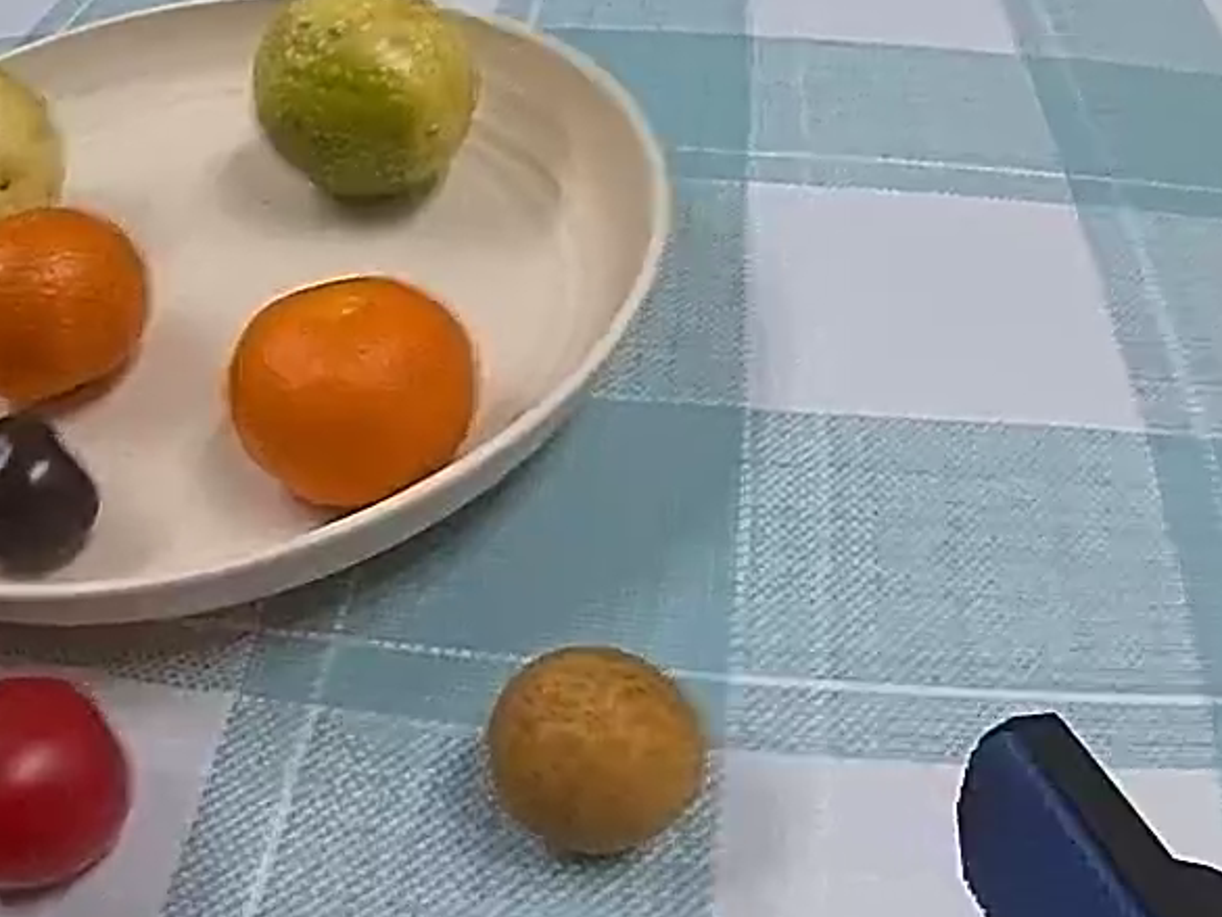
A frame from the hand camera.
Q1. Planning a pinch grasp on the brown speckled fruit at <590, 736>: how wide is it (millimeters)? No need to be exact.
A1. 28

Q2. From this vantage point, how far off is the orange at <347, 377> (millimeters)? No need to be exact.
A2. 199

